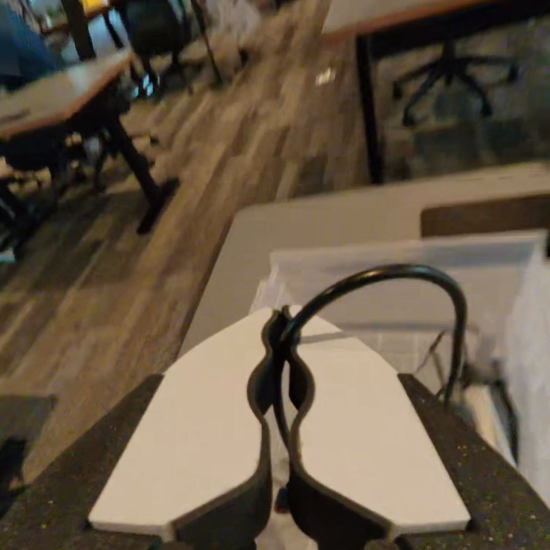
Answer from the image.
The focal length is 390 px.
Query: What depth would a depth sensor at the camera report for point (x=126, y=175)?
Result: 3.08 m
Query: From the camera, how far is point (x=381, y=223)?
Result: 0.52 m
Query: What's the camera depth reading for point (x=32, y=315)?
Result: 2.07 m
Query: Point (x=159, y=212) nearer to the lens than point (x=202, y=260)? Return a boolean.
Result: False
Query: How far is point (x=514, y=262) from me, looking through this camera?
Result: 0.30 m
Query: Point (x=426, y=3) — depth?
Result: 1.36 m
